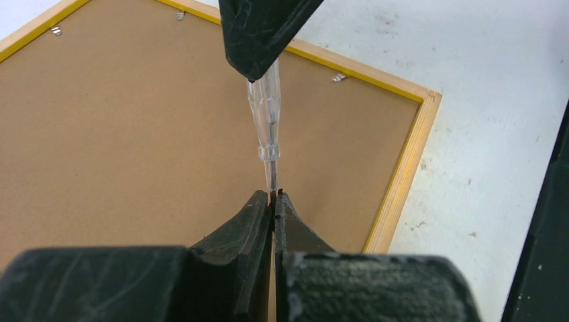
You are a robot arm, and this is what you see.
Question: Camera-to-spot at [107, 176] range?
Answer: 9.7 inches

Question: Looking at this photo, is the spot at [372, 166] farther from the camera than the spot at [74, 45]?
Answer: no

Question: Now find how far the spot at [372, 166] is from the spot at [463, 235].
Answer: 3.7 inches

